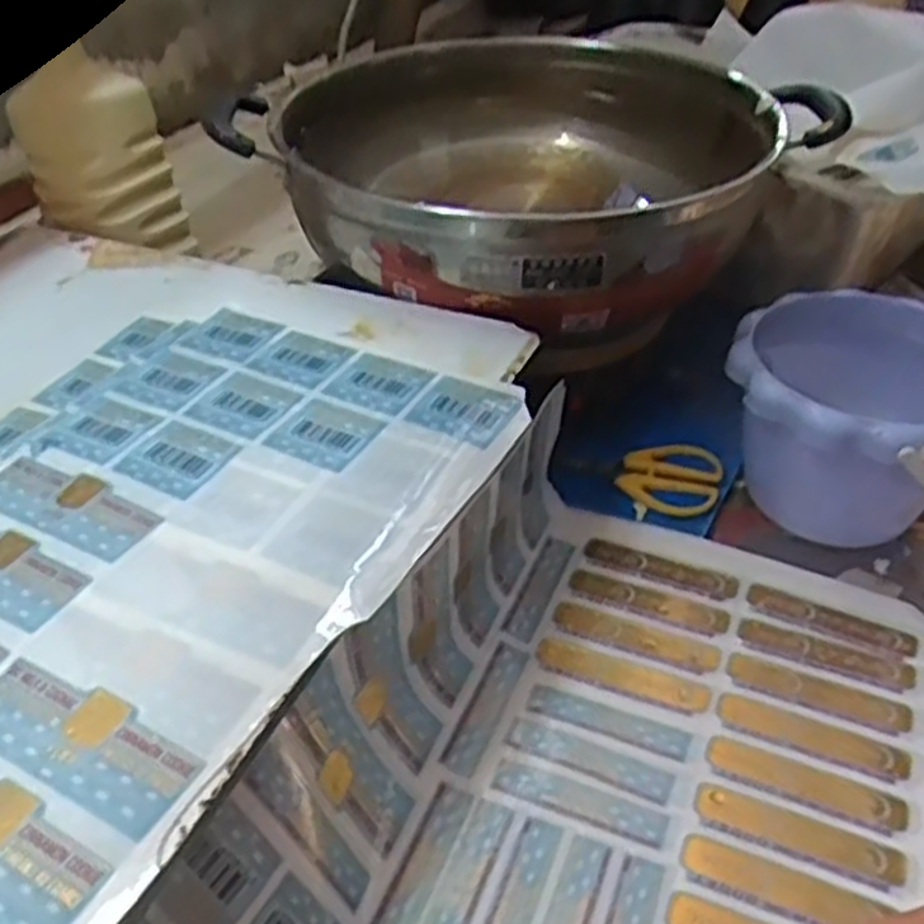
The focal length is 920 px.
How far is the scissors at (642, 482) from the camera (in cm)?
61.1
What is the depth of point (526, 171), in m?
0.57
